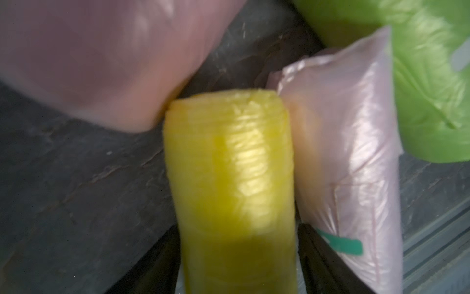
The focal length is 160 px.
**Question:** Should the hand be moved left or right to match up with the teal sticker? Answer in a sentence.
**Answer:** From the hand's current position, the teal sticker is to the right.

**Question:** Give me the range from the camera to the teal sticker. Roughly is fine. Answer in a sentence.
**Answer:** The camera depth at the teal sticker is 8 cm.

